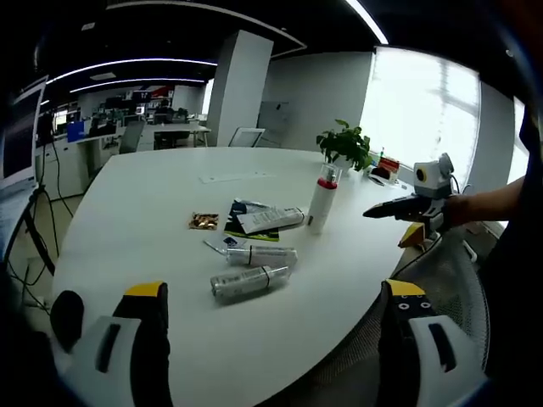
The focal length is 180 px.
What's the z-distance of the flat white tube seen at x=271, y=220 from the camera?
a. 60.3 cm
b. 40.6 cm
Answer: b.
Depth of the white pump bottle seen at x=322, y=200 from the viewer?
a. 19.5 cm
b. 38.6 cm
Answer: b.
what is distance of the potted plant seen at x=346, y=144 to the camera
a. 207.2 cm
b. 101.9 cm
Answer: b.
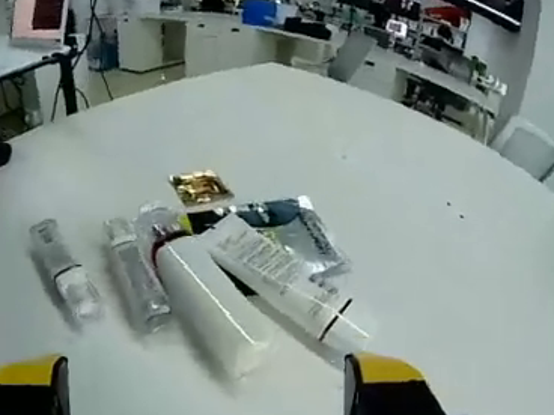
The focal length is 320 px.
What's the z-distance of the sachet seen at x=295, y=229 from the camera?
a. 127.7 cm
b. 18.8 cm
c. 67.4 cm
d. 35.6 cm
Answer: d.
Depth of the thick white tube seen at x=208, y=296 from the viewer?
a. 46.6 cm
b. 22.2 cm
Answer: b.
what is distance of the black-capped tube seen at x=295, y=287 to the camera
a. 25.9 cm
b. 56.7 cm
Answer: a.
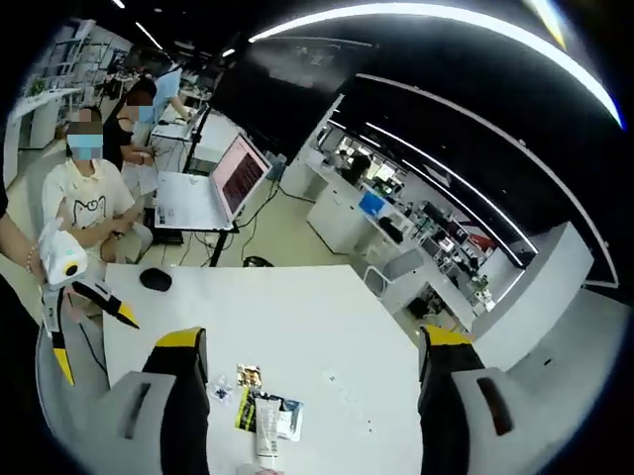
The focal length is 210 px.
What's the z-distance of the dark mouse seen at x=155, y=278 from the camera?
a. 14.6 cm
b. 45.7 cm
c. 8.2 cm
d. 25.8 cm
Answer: b.
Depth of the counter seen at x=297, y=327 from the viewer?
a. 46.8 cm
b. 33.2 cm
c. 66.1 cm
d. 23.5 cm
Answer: c.
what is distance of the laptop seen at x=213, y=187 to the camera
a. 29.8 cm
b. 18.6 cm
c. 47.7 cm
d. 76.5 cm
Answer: d.
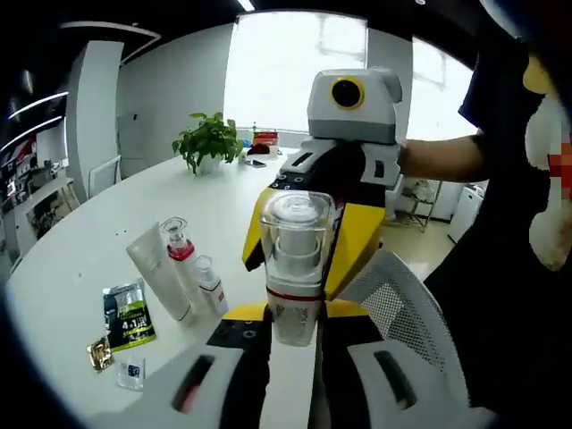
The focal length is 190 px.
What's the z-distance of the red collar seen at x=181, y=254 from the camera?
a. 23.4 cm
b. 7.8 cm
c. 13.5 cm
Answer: a.
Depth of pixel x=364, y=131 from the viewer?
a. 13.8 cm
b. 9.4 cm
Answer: a.
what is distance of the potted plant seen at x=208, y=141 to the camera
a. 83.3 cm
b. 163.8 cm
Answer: a.
